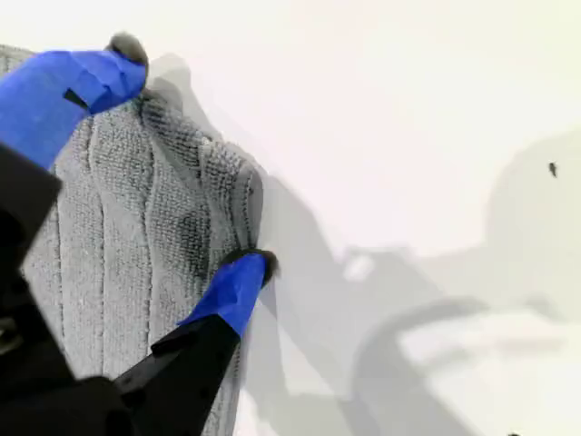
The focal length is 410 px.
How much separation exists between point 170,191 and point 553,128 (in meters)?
0.13

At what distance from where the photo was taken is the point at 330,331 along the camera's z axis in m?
0.14

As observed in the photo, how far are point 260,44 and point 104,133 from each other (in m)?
0.08

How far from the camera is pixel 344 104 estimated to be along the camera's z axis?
0.13 meters

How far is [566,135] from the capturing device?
0.10m

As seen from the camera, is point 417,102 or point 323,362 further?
point 323,362

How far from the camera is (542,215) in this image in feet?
0.36

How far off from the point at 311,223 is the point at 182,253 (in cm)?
6.5

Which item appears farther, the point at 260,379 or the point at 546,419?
the point at 260,379

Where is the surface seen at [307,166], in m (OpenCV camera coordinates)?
(0.004, -0.017, 0.137)

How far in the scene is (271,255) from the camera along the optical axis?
150 millimetres

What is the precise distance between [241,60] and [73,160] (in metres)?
0.10

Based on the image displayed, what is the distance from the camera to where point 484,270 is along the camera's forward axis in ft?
0.39

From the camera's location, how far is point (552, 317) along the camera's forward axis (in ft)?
0.37

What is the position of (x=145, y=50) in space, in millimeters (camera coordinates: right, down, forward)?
(-56, -63, 156)

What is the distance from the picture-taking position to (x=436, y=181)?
0.395 ft
